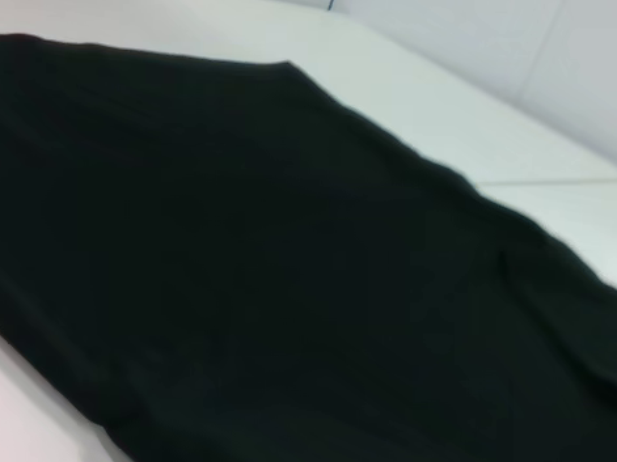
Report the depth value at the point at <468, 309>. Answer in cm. About 51.7 centimetres.
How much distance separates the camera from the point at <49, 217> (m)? Maybe 0.453 metres.
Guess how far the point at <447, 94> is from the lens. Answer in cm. Close to 107.3 centimetres.
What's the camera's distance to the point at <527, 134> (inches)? That's 40.7 inches.
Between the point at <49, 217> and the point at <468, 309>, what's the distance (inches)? roughly 10.4 inches
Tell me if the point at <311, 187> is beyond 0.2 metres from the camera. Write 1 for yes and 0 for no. 1
